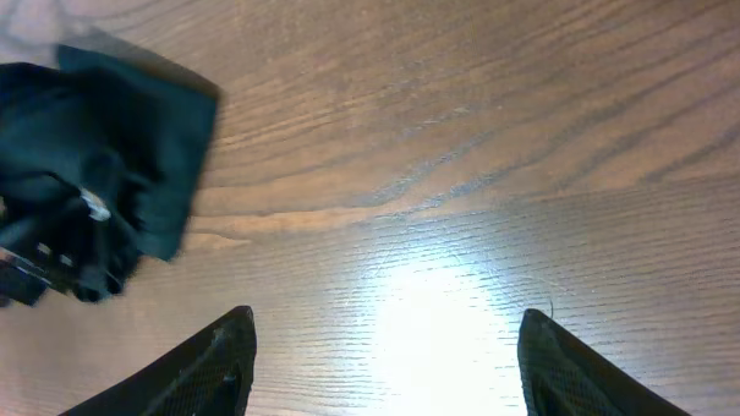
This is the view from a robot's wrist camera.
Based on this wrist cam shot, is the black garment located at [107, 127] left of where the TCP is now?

yes

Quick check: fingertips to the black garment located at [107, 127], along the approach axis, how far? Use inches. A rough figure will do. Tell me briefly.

Close to 10 inches.

